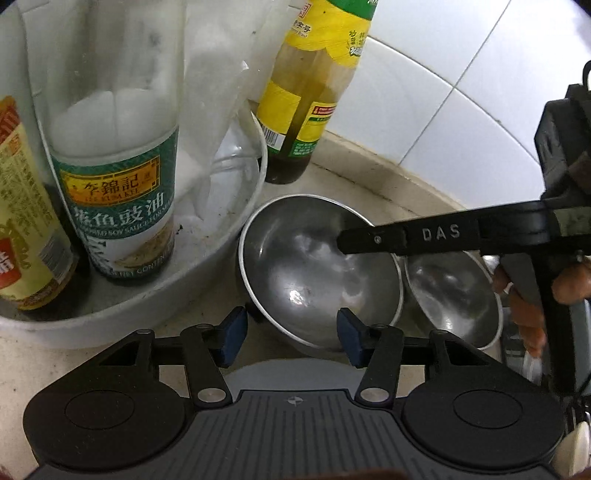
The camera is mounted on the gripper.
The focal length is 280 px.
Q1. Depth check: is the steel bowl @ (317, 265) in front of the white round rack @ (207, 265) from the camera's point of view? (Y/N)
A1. N

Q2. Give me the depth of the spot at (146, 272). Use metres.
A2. 0.146 m

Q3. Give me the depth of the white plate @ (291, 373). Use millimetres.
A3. 145 mm

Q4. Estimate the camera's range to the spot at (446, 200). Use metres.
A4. 0.320 m

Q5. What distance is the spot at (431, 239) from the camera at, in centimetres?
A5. 13.2 cm

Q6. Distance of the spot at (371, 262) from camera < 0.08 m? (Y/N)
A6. N

